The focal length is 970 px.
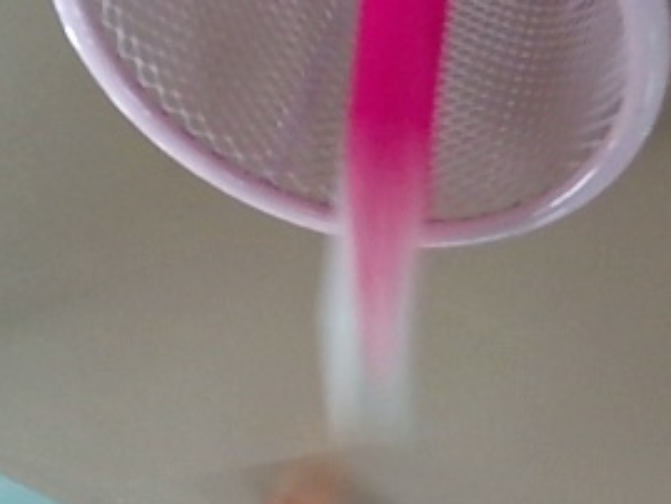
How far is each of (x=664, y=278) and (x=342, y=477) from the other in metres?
0.275

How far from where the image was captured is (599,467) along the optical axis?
0.446 m

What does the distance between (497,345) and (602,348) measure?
41 millimetres

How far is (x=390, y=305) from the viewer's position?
0.167 m

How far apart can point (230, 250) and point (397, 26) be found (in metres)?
0.242

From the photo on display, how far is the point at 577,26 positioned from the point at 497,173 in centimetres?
2.9

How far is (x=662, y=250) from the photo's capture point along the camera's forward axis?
302 millimetres

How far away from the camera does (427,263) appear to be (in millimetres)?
341

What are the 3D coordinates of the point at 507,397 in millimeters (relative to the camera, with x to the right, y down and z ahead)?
(74, 63, 409)

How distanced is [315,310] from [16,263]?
0.438ft

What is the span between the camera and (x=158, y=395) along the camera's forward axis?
507mm

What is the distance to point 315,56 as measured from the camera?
0.185 meters

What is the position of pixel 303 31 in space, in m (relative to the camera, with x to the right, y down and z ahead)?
(-0.006, -0.041, 0.185)

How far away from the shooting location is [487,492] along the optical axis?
0.503 meters

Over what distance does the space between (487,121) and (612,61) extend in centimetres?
3.4

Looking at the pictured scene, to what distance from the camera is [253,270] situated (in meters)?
0.379

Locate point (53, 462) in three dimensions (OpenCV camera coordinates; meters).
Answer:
(-0.183, 0.139, 0.645)

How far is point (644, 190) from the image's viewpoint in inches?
11.06
